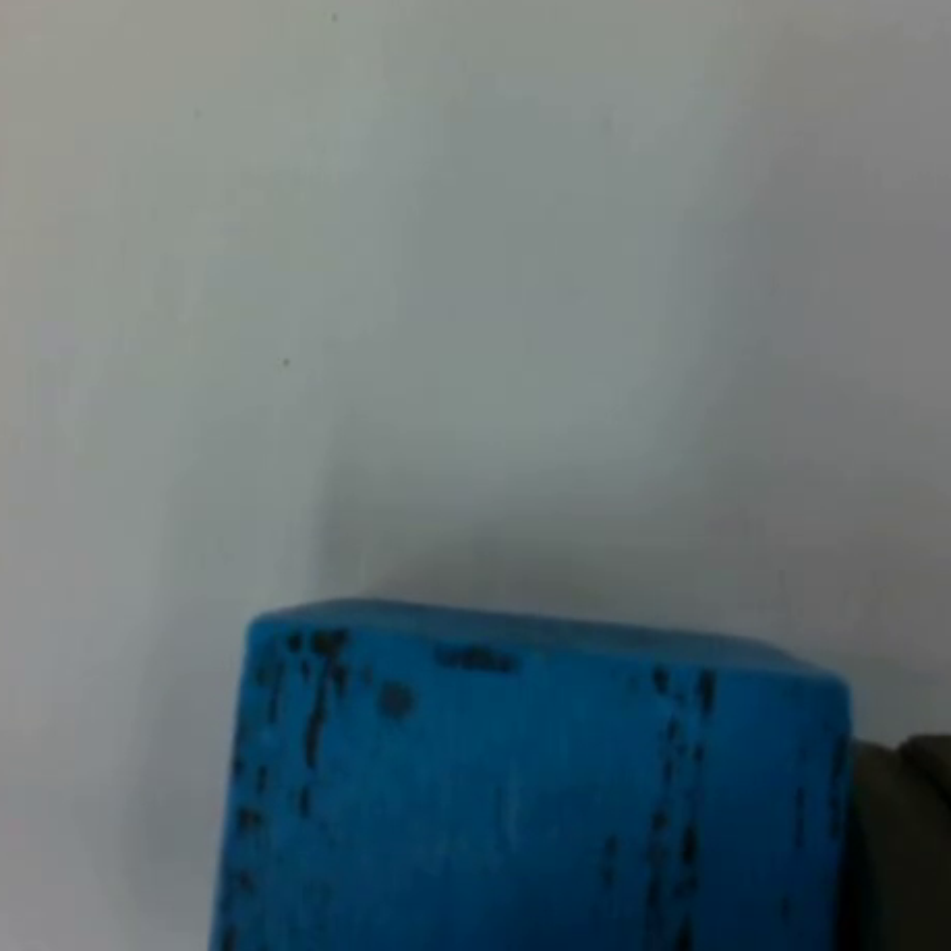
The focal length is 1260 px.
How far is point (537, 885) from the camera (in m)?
0.105
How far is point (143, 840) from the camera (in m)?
0.163
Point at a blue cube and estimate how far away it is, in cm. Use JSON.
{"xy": [458, 780], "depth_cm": 10.8}
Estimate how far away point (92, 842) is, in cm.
16.4
